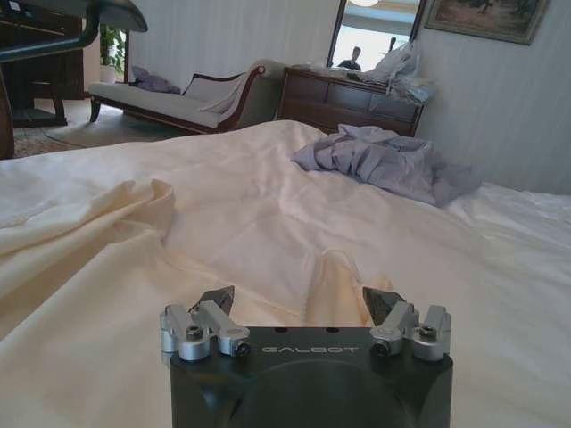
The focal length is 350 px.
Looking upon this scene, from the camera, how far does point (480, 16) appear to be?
8.838 feet

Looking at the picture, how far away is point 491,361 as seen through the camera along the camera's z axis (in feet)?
1.14

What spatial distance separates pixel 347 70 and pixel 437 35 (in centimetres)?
78.1

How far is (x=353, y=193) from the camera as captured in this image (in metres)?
0.78

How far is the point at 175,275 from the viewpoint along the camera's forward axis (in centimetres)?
34.3

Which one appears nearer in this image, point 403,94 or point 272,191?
point 272,191

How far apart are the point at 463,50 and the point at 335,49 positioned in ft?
3.45

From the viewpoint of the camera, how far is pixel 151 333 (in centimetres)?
26.1

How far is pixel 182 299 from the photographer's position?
306 millimetres

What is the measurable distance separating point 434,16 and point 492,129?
1036 mm

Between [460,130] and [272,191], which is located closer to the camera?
[272,191]

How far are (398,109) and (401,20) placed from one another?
2.769ft

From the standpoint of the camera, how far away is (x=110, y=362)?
0.23 m

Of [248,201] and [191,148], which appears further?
[191,148]

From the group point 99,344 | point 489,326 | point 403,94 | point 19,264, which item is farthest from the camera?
point 403,94

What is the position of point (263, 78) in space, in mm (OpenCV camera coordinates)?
(-141, -1116, 2816)

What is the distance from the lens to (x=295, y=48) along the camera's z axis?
327.8 centimetres

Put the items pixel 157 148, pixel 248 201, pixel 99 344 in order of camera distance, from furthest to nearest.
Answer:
pixel 157 148 > pixel 248 201 > pixel 99 344

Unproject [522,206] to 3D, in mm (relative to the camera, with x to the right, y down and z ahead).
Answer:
(750, -31, 1078)

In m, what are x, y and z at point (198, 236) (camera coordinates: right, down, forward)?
(-0.106, 0.026, 0.451)

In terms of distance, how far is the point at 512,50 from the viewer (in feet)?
8.81

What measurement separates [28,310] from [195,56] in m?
3.89

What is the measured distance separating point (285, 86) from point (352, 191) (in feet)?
7.84
